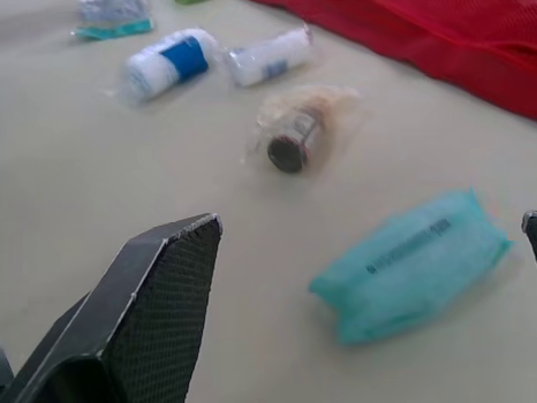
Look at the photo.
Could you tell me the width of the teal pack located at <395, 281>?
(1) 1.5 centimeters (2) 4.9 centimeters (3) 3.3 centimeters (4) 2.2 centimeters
2

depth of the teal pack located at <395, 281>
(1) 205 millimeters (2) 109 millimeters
1

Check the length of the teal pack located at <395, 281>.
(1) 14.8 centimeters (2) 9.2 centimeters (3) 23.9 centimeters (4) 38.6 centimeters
2

